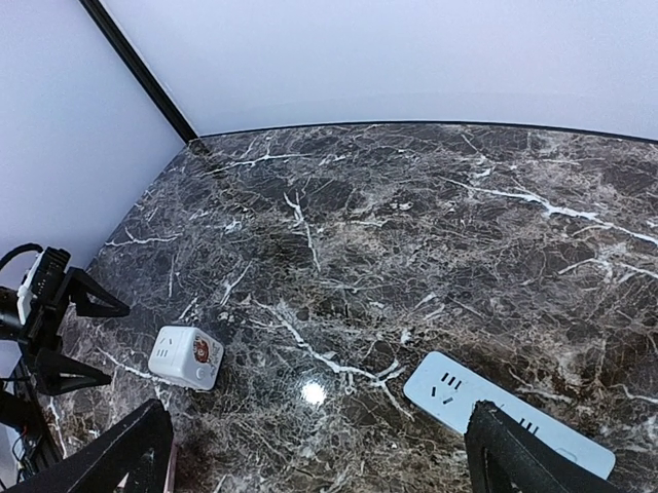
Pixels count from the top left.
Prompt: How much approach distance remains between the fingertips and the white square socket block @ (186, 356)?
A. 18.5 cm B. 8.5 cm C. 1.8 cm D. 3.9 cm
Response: A

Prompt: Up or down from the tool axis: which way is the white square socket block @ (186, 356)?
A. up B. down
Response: B

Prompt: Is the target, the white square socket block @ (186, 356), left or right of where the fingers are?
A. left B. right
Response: A

